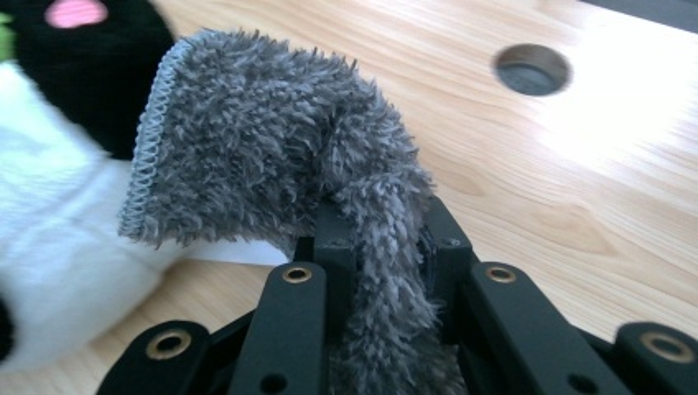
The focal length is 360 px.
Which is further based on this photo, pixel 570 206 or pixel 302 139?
pixel 570 206

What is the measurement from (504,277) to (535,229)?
0.13 metres

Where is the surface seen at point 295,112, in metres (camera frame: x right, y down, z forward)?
(-0.013, -0.021, 0.091)

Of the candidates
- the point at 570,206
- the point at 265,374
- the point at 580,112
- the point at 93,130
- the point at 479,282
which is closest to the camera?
the point at 265,374

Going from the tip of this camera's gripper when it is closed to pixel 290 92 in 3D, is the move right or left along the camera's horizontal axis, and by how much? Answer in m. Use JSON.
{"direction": "left", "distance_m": 0.024}

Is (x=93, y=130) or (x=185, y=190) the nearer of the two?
(x=185, y=190)

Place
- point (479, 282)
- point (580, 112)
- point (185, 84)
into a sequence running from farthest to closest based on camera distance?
point (580, 112)
point (185, 84)
point (479, 282)

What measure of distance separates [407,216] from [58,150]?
4.76 inches

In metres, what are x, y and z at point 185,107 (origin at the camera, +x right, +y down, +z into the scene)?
(-0.041, -0.023, 0.090)

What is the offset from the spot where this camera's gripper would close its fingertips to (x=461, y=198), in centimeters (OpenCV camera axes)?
(5.4, -0.6, 8.5)

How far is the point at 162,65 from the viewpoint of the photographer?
9.0 cm

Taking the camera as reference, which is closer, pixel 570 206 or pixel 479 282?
pixel 479 282

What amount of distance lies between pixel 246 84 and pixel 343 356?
0.229 feet

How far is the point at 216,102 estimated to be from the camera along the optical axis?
0.09m

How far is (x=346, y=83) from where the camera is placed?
3.67 inches

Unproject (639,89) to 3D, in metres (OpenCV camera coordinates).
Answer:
(0.183, -0.068, 0.224)

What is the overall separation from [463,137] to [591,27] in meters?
0.14

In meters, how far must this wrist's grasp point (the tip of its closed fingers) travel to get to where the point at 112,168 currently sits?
0.10

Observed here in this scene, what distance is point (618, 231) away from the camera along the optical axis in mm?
181

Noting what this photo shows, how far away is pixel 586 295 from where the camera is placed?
16.8 cm

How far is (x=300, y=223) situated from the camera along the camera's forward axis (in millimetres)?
102

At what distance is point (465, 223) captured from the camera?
190mm

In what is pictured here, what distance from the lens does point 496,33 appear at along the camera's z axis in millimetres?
258

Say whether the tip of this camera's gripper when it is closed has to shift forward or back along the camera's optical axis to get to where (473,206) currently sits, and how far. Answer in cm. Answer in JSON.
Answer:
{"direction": "forward", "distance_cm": 8.2}

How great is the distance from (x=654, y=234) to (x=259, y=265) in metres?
0.20

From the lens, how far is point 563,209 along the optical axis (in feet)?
0.62

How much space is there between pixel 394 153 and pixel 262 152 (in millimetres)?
34
